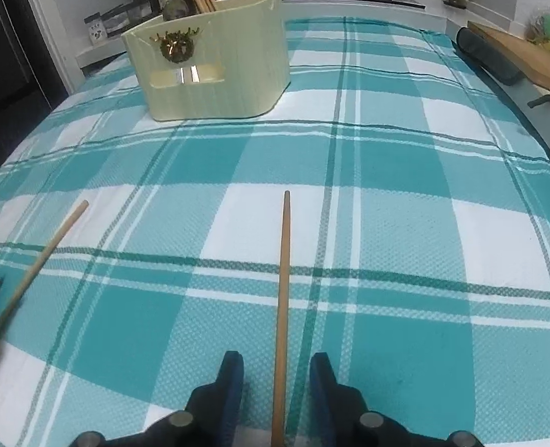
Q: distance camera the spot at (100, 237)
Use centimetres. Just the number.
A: 23.1
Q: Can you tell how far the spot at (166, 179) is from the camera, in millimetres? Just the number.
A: 267
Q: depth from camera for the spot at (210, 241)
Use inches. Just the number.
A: 8.3
